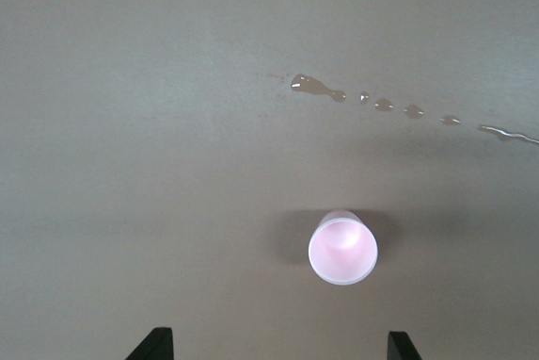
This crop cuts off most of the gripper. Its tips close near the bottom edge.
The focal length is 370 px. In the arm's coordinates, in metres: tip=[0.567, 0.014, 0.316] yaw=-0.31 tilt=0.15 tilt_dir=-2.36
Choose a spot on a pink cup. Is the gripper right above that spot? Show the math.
Pink cup: at (343, 249)
Going straight down, the gripper lands at: (312, 206)
Offset right in the picture ≈ 0.040 m
Offset up in the picture ≈ -0.054 m
Picture right, in the arm's axes = (cos(yaw), sin(yaw)) = (cos(-0.31), sin(-0.31)) = (0.952, -0.305)
Picture up, in the arm's axes = (-sin(yaw), cos(yaw)) = (0.305, 0.952)
Move = offset right × picture right + offset up × picture up = 0.040 × (0.952, -0.305) + (-0.054) × (0.305, 0.952) = (0.022, -0.064) m
New position = tip + move = (0.567, 0.014) + (0.022, -0.064) = (0.589, -0.050) m
Distance to move = √(0.022² + (-0.064)²) = 0.068 m
Lined up (within 0.02 m)? 0.068 ≥ 0.02, so no
